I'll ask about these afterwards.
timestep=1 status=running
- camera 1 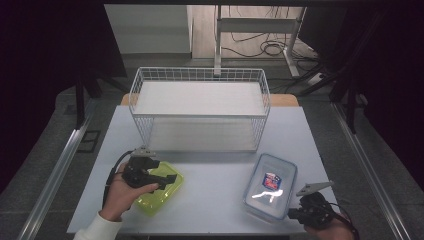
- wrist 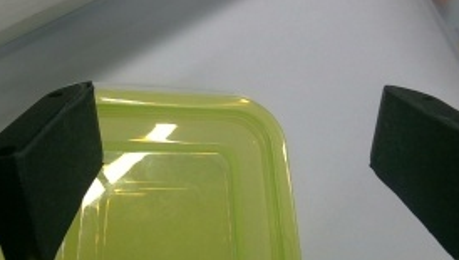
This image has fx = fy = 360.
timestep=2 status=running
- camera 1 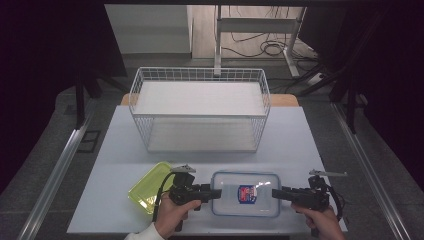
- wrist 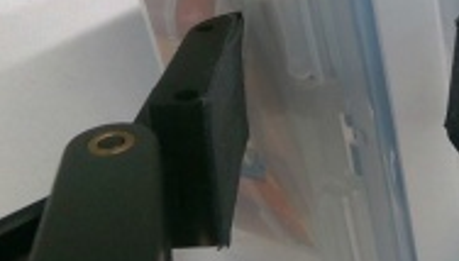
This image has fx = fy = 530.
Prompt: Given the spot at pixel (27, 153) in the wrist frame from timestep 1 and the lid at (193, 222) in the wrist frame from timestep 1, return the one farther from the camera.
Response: The lid at (193, 222) in the wrist frame from timestep 1

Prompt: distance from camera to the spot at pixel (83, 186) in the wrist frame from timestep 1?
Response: 3.6 inches

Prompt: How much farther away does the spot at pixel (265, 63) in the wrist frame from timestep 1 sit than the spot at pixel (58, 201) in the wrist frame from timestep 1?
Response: 6.2 inches

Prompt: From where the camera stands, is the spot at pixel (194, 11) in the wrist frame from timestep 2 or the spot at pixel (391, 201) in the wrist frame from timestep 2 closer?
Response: The spot at pixel (391, 201) in the wrist frame from timestep 2

